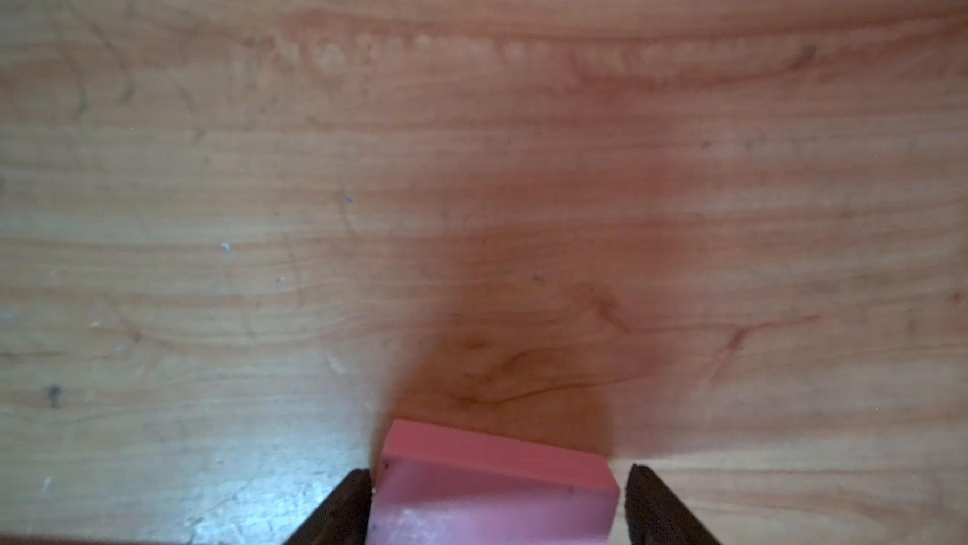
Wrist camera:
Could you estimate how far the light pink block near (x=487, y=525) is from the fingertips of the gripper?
Distance is 1.0 cm.
